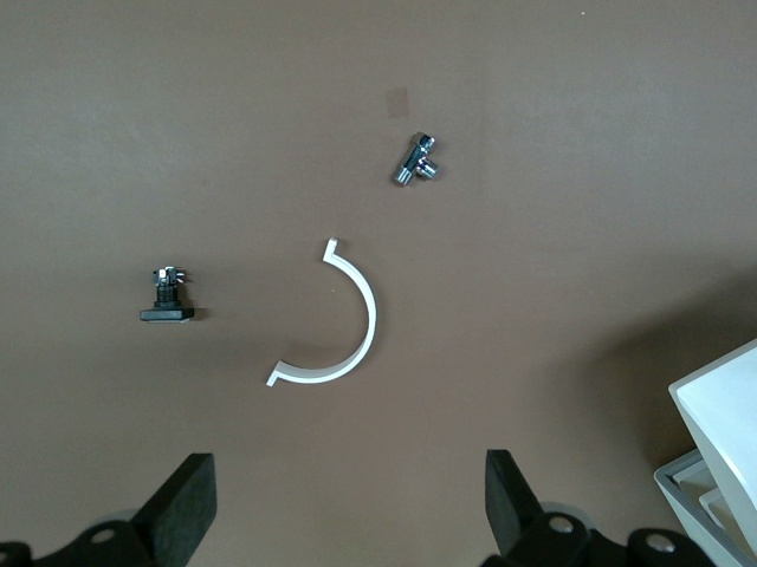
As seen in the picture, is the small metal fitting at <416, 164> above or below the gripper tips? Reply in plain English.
In the picture, the small metal fitting at <416, 164> is above the gripper tips.
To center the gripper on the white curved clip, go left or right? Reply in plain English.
My answer: left.
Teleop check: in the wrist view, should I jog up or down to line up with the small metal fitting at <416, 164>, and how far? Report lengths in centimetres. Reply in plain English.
It's 16.7 centimetres up.
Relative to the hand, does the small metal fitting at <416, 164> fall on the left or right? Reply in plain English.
Easy: right.
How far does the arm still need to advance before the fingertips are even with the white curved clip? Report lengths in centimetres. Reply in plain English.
It's 38.6 centimetres.
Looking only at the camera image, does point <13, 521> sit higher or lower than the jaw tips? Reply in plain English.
In the camera image, point <13, 521> appears lower than the jaw tips.
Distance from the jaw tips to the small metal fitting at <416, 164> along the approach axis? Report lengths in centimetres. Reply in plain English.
Roughly 35.3 centimetres ahead of the tips.
